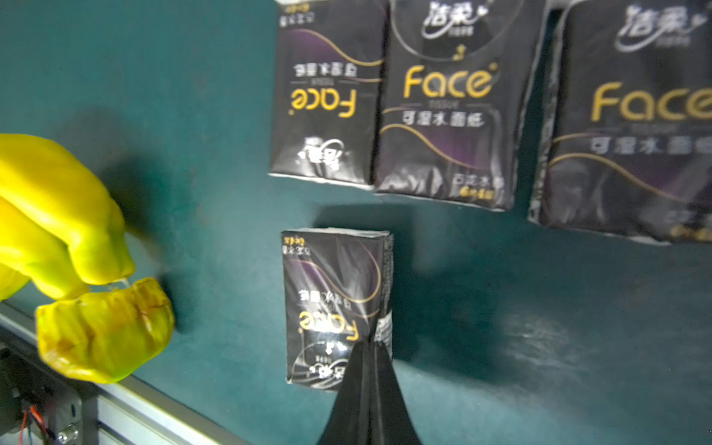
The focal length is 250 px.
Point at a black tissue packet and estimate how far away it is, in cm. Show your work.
Position in the image: (463, 48)
Opposite edges: (385, 92), (525, 105)
Apparent size = √((525 - 385)² + (105 - 92)²) = 141 px
Actual size ≈ 4.3 cm
Depth = focal length × actual size / apparent size = 250 × 4.3 / 141 = 7.6 cm
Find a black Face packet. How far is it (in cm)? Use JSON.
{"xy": [330, 39], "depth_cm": 9.1}
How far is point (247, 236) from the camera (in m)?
0.139
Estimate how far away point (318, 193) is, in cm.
12.3
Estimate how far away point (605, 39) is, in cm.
6.8
